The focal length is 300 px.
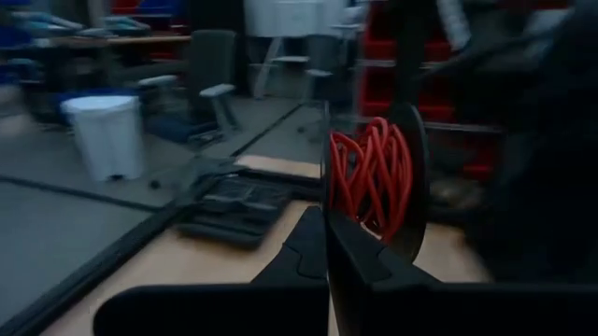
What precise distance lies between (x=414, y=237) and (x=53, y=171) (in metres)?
3.167

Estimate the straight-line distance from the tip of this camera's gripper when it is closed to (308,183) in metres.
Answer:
0.561

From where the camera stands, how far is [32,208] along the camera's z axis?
6.526ft

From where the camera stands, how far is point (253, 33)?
483.3cm

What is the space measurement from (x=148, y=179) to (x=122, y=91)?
890 mm

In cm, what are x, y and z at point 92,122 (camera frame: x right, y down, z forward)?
(-147.9, -33.9, 212.0)

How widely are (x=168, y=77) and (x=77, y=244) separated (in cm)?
129.0

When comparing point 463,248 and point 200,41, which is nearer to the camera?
point 463,248

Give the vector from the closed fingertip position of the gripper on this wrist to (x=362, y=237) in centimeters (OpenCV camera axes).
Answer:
(0.6, -0.1, -2.9)

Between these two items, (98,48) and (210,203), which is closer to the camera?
(210,203)

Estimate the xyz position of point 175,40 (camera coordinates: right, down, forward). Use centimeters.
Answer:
(-149.9, -155.2, 358.0)

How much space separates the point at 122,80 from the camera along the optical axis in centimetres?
296.8

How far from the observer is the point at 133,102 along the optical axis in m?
2.232

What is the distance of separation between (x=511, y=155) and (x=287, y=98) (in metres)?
4.900

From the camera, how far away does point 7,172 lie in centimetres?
245.5

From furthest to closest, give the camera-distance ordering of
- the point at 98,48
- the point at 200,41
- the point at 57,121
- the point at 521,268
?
the point at 57,121, the point at 98,48, the point at 200,41, the point at 521,268

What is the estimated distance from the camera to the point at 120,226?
72.19 inches

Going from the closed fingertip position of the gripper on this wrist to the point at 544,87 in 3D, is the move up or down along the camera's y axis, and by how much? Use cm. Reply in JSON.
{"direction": "up", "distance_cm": 7.7}

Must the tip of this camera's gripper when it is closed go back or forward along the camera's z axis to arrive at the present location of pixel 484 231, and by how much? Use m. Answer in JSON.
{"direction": "forward", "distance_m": 0.084}

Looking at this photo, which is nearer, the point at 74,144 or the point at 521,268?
the point at 521,268

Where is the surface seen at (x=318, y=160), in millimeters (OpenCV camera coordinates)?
(155, -94, 2720)

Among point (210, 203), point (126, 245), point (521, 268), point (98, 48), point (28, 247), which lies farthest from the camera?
point (98, 48)

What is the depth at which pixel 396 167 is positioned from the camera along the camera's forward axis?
0.119 m

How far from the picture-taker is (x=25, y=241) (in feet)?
5.574

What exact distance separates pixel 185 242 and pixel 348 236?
0.484 metres

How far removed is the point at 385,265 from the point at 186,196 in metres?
0.583

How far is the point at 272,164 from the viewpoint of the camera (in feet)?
2.576
